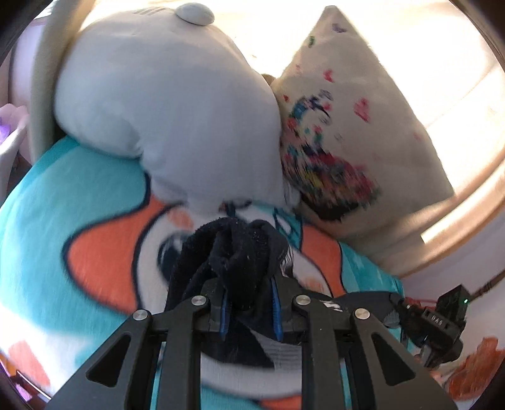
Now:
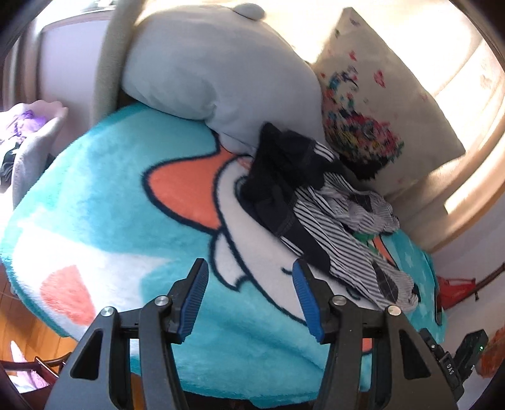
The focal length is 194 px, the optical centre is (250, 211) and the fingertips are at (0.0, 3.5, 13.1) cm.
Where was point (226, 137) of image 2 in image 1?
[157, 183]
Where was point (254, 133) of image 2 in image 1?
[187, 177]
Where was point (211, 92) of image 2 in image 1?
[135, 133]
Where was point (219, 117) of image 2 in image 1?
[147, 160]
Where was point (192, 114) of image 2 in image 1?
[122, 153]
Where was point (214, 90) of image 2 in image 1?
[137, 131]
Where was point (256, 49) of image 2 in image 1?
[188, 71]
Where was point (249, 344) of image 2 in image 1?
out of view
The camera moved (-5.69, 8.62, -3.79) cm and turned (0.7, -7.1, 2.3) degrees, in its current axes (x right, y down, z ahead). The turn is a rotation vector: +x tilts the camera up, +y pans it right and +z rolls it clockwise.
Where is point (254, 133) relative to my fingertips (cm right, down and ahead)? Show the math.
Same point in image 1: (187, 177)
Lens distortion: too large to triangulate
Depth by eye ~ 27.7 cm
Right of the camera ~ 0.6 cm
Down from the camera ~ -11.9 cm
From the fingertips = (right, down, depth) - fingertips = (0.6, -11.9, 27.7) - (0.0, 3.5, 13.1) = (0.6, -15.4, 14.6) cm
Between the fingers? no
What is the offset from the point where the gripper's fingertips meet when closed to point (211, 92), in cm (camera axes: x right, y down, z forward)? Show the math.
Same point in image 1: (135, 133)
Lens distortion: too large to triangulate
Depth by eye ~ 23.3 cm
Right of the camera ~ -5.6 cm
Down from the camera ~ -16.9 cm
From the fingertips = (right, down, depth) - fingertips = (-5.6, -16.9, 23.3) - (0.0, 3.5, 13.1) = (-5.6, -20.4, 10.2) cm
Between the fingers? no
